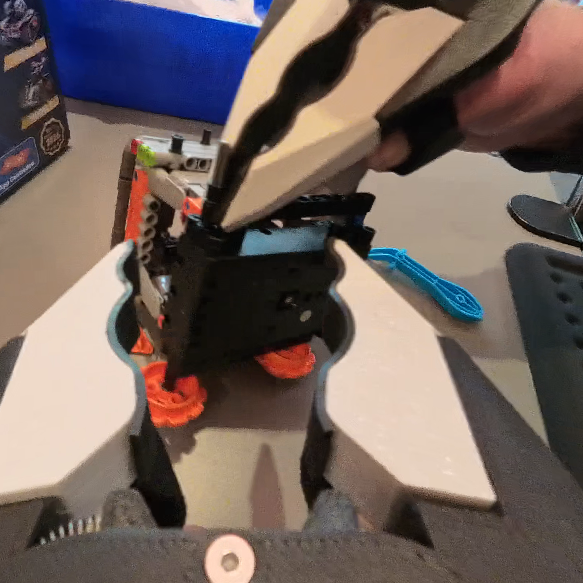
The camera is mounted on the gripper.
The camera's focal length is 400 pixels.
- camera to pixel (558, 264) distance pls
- 0.377 m
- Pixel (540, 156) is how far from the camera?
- 0.232 m
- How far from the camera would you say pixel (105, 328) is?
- 0.087 m
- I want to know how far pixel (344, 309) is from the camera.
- 0.101 m
